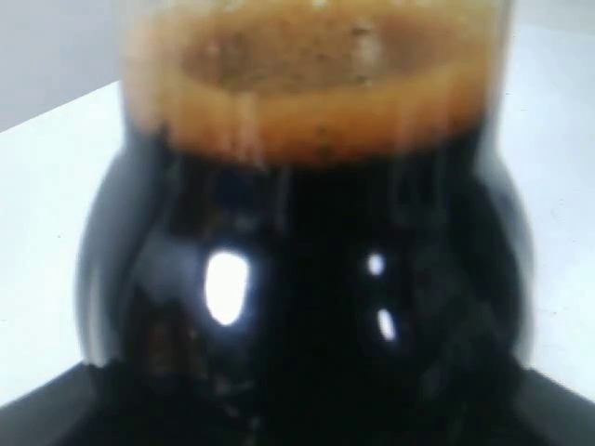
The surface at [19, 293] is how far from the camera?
about 12.6in
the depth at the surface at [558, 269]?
about 11.5in
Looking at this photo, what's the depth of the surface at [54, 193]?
about 16.3in
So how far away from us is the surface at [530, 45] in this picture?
about 22.4in
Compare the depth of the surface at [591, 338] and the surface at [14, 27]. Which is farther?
the surface at [14, 27]
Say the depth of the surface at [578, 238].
about 12.3in
